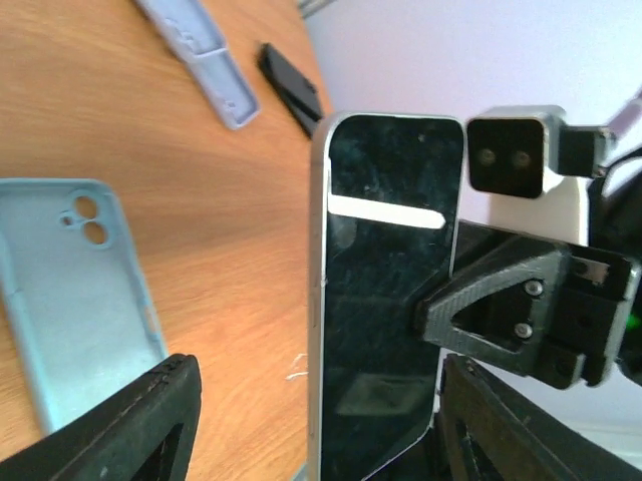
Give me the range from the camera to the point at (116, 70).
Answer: Roughly 31.3 cm.
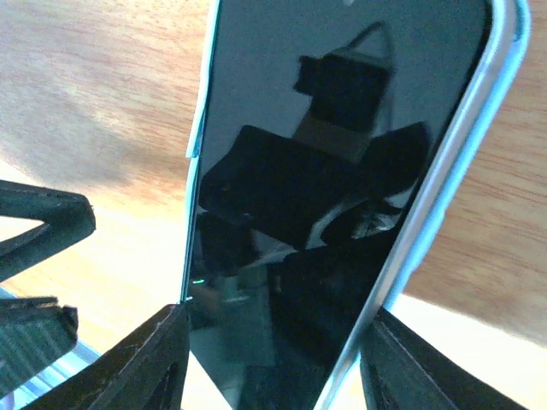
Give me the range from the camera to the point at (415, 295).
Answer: Roughly 10.4 cm.
